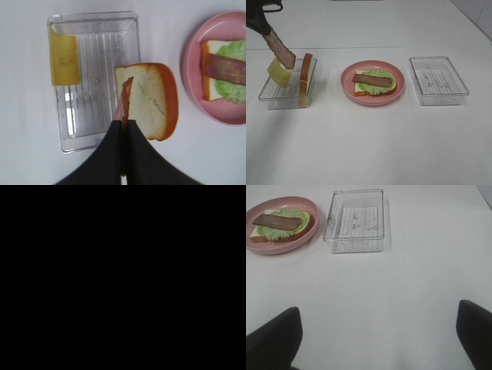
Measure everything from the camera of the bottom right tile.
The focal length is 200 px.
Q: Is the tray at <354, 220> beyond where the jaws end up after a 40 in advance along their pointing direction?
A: No
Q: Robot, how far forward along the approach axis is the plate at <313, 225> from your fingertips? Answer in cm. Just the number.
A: 42
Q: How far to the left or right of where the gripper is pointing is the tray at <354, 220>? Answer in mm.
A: left 46
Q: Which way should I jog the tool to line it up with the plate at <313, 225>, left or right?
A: left
